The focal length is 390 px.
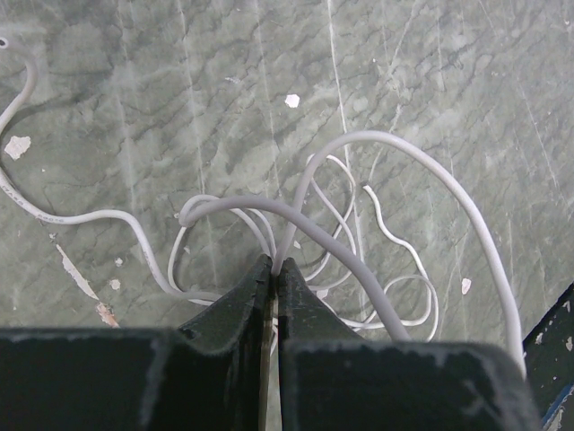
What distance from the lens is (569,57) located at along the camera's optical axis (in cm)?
28.4

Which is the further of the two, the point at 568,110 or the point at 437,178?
the point at 568,110

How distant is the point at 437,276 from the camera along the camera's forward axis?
23.1cm

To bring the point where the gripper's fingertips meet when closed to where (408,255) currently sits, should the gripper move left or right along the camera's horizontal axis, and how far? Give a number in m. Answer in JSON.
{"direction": "right", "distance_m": 0.073}

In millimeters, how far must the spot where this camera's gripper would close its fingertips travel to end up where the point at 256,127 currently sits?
65

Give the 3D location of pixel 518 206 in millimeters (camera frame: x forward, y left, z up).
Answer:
(264, -161, 7)

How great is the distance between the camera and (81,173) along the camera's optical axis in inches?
5.77

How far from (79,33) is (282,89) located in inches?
3.31

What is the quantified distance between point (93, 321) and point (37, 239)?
0.123 ft

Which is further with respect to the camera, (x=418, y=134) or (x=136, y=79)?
(x=418, y=134)

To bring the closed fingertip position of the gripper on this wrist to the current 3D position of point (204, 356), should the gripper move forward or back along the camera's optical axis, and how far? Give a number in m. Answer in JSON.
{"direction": "back", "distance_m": 0.109}

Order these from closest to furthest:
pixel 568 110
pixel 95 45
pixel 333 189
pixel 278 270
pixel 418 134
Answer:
pixel 278 270, pixel 95 45, pixel 333 189, pixel 418 134, pixel 568 110

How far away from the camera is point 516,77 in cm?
25.7

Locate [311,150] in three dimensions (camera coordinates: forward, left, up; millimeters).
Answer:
(190, -12, 32)

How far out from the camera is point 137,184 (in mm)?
155

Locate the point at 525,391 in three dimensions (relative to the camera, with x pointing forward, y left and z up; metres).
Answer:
(0.031, -0.019, -0.014)

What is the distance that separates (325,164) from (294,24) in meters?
0.068

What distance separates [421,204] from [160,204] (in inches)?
5.73

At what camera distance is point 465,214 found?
0.240 m

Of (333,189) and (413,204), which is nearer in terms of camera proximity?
(333,189)

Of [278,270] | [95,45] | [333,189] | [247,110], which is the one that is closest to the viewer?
[278,270]

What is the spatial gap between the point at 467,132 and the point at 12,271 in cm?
24.4

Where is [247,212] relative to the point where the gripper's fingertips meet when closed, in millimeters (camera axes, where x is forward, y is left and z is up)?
(27, 15, 20)

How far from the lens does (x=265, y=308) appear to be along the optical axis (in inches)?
3.78

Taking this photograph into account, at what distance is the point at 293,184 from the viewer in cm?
18.6

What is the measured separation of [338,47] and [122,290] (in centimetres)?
15.2

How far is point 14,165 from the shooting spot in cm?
13.7
